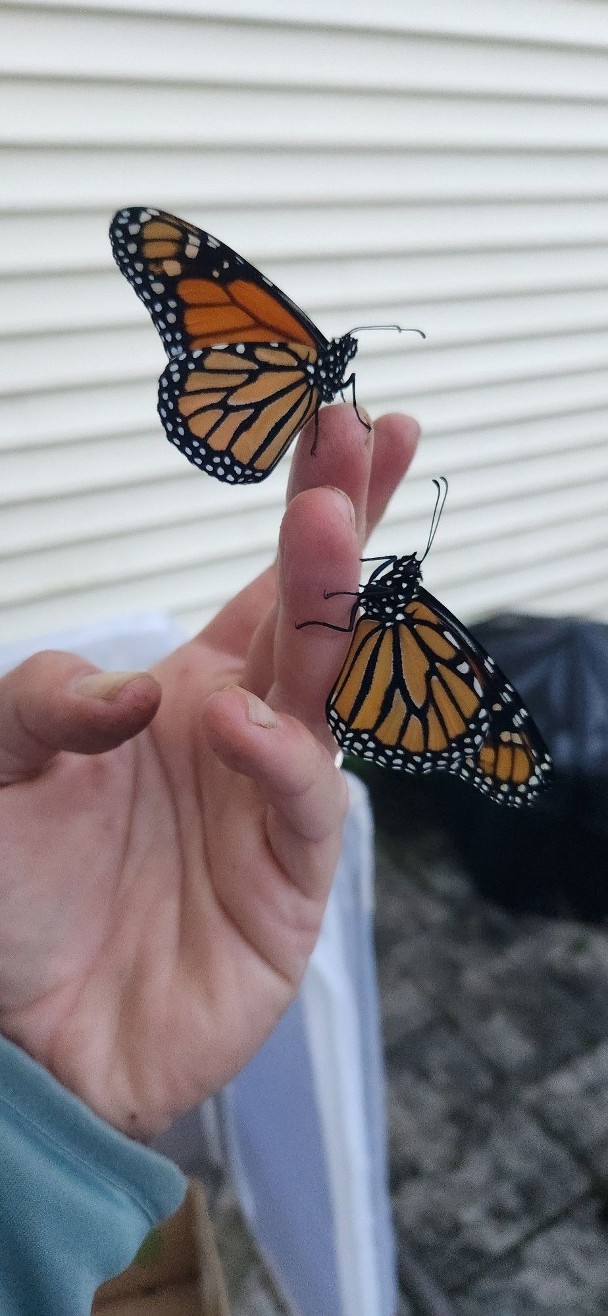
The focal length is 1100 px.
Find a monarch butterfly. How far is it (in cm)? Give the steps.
Pixel: (430, 691)
Endpoints: (349, 591), (520, 804)
Size in the image = √((520 - 349)² + (804 - 591)²) = 273 px
Actual size ≈ 5.3 cm
Distance from the camera = focal length × actual size / size in the image = 1100 × 5.3 / 273 = 21.4 cm
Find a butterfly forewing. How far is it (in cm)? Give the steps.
Pixel: (201, 285)
Endpoints: (109, 230), (317, 349)
Size in the image = √((317 - 109)² + (349 - 230)²) = 240 px
Actual size ≈ 5.0 cm
Distance from the camera = focal length × actual size / size in the image = 1100 × 5.0 / 240 = 22.9 cm
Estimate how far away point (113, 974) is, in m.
0.230
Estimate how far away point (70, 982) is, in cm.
22.6
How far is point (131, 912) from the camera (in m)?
0.236
